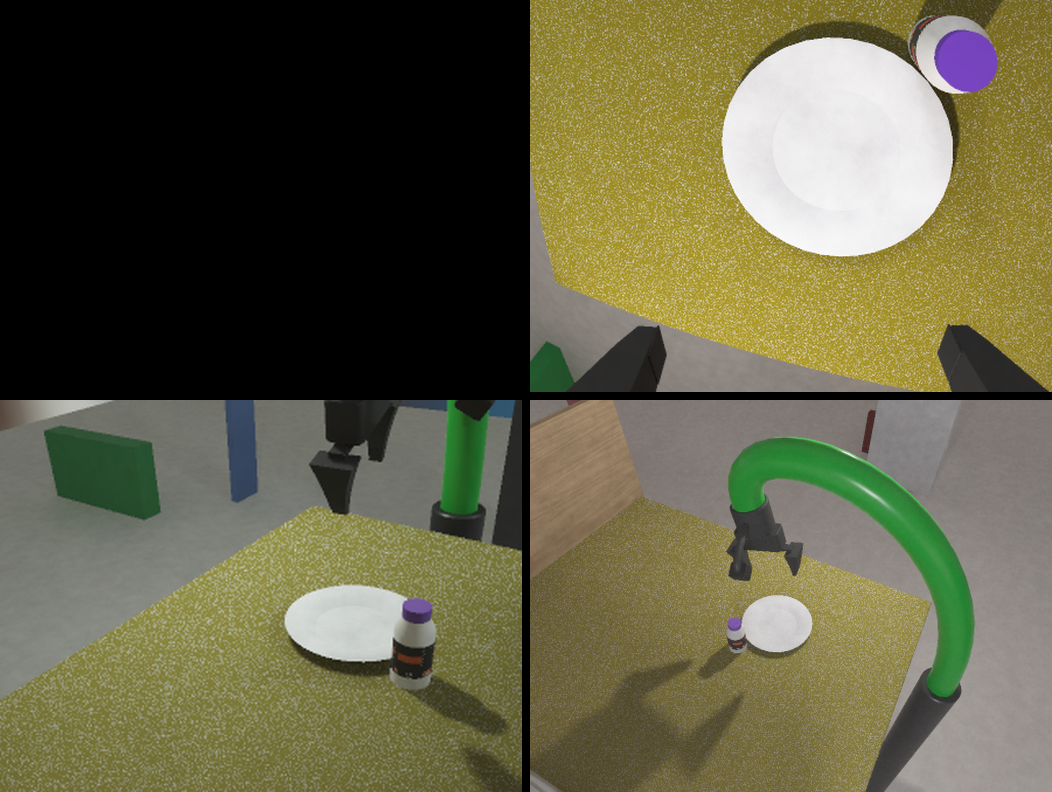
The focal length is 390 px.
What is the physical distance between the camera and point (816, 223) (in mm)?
322

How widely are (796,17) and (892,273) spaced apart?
0.229 meters

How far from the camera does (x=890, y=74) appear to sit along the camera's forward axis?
0.254 metres

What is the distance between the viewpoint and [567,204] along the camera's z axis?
1.272 ft

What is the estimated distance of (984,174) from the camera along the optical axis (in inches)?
11.08

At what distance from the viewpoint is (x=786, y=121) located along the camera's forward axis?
0.294 meters

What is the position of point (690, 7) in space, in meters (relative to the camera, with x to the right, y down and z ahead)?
(-0.076, -0.145, 0.270)

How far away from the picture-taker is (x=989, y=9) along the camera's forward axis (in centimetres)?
22.7

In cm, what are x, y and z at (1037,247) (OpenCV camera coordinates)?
(21.9, 4.3, 29.7)

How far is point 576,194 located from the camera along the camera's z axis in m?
0.378

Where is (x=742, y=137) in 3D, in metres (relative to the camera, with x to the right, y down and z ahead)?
(-0.037, -0.045, 0.298)

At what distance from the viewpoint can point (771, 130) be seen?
0.977 feet

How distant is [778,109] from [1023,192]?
208 millimetres

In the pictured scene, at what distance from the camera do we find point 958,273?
32.5 centimetres
